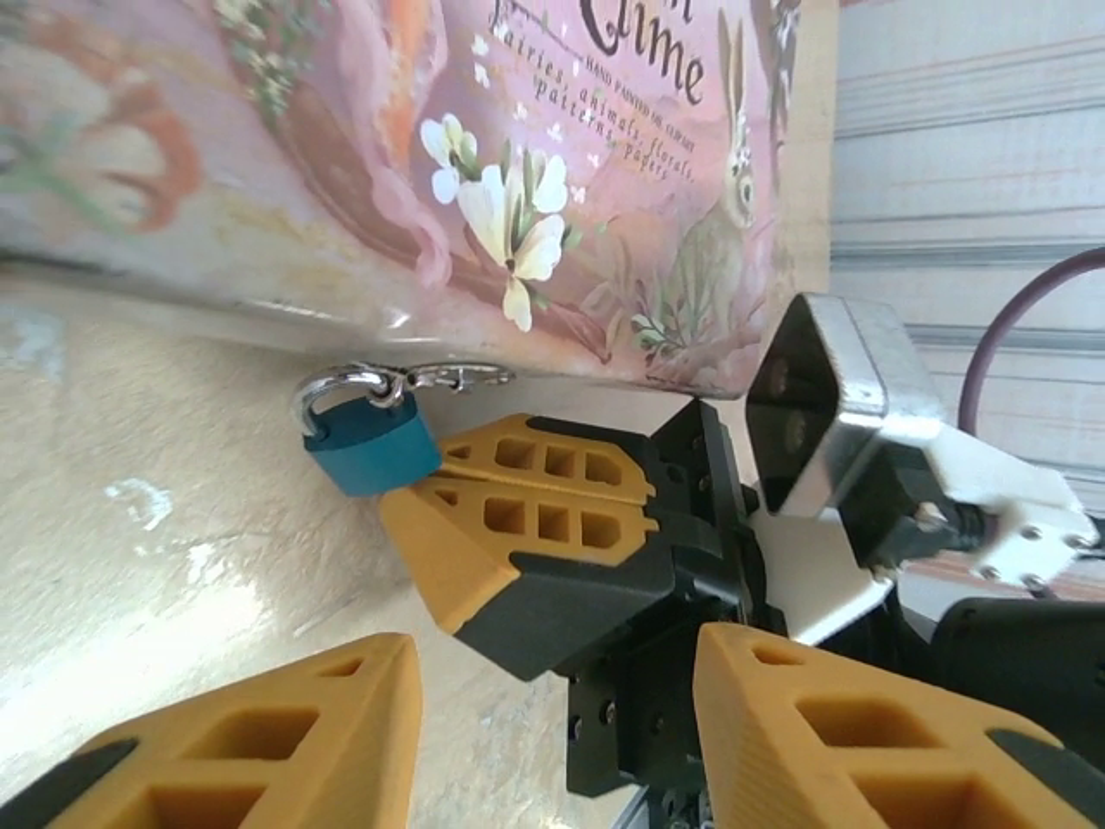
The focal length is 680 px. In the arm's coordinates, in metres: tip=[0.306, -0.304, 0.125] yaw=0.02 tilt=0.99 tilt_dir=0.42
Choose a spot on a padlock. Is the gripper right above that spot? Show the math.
Padlock: at (366, 442)
Spot straight below the gripper: (173, 522)
Error right in the image: about 0.016 m
Error up in the image: about 0.022 m
Image right, in the arm's axes = (cos(yaw), sin(yaw)) = (cos(0.02), sin(0.02)) = (1.000, 0.020)
Image up, in the arm's axes = (-sin(yaw), cos(yaw)) = (-0.020, 1.000)
Move = error right * image right + error up * image up = 0.016 * (1.000, 0.020) + 0.022 * (-0.020, 1.000) = (0.016, 0.022) m
New position = tip + move = (0.306, -0.304) + (0.016, 0.022) = (0.322, -0.282) m
Length of the move = sqrt(0.016^2 + 0.022^2) = 0.027 m
Lined up (within 0.02 m)? 0.027 >= 0.02, so no
